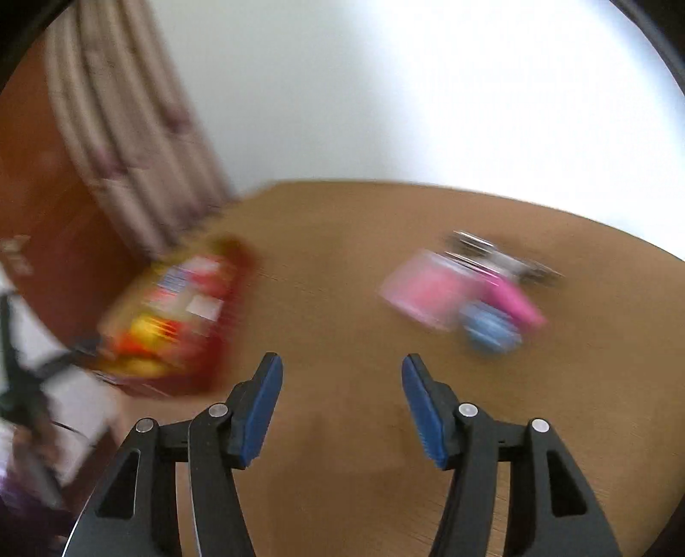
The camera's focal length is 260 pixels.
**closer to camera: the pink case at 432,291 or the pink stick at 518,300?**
the pink stick

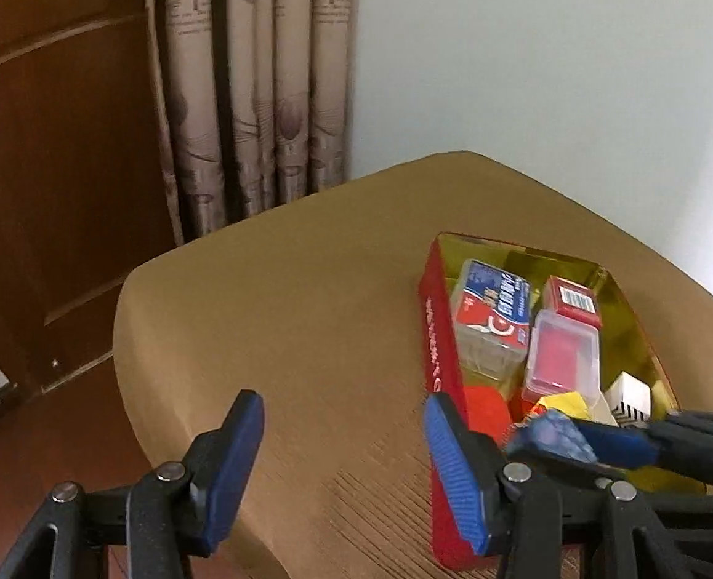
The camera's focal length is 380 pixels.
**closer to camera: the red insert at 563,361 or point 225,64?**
the red insert at 563,361

